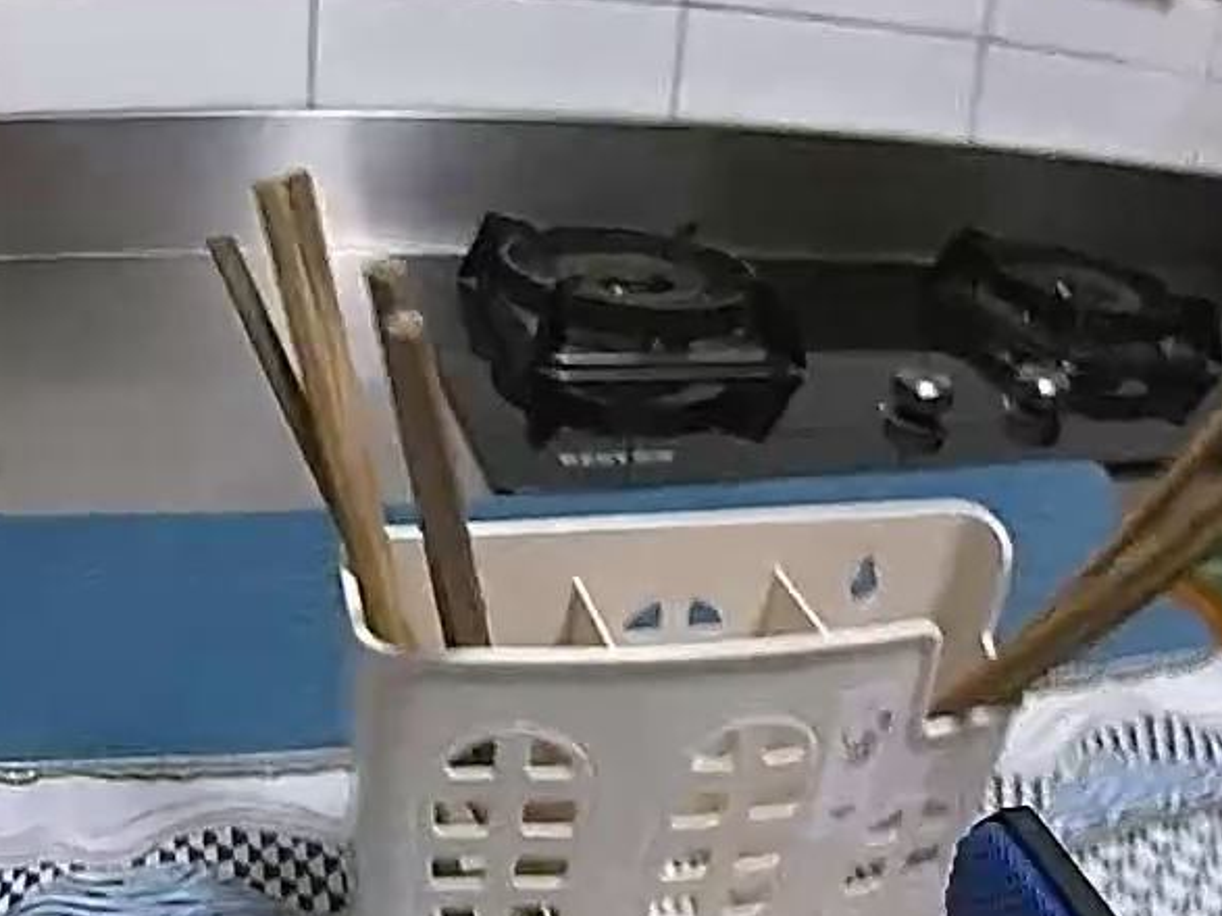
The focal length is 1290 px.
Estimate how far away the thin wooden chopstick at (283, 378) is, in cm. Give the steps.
Real size ≈ 6.6 cm
Edge pixels: (218, 237), (330, 481)
Size in pixels = sqrt((330 - 218)^2 + (481 - 237)^2) = 268 px
Distance = focal length * real size / size in pixels = 1290 * 6.6 / 268 = 31.8 cm
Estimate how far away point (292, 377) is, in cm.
31.3
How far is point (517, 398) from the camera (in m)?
0.83
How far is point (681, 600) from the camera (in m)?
0.36
